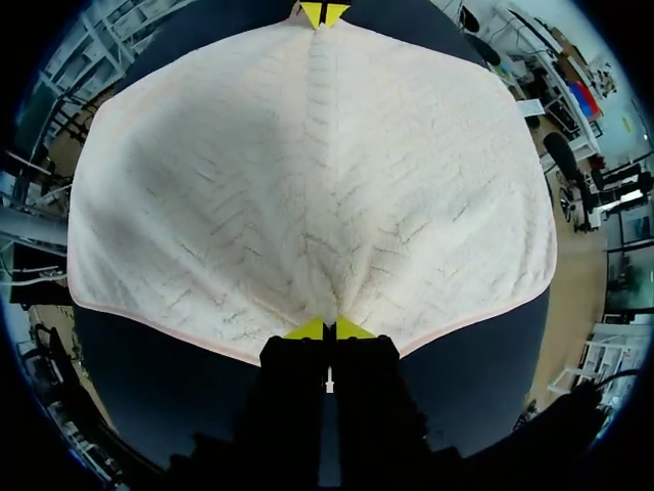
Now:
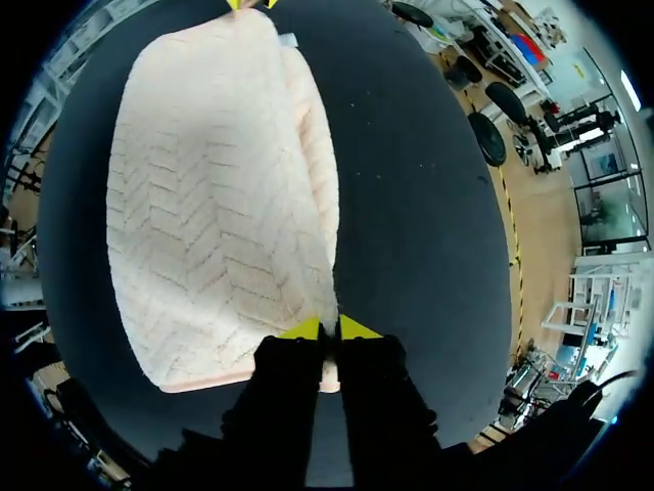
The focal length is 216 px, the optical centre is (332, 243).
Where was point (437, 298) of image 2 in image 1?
[492, 345]
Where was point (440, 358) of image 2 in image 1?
[477, 400]
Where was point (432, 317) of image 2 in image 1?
[483, 362]
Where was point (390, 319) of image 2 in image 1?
[453, 359]
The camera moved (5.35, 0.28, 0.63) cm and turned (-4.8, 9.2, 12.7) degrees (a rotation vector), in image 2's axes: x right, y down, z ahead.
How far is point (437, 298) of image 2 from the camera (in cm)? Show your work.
Match in image 1: (492, 345)
Lens distortion: too large to triangulate
Estimated depth ≈ 18.3 cm
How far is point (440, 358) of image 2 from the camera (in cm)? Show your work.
Match in image 1: (477, 400)
Lens distortion: too large to triangulate
Estimated depth ≈ 18.1 cm
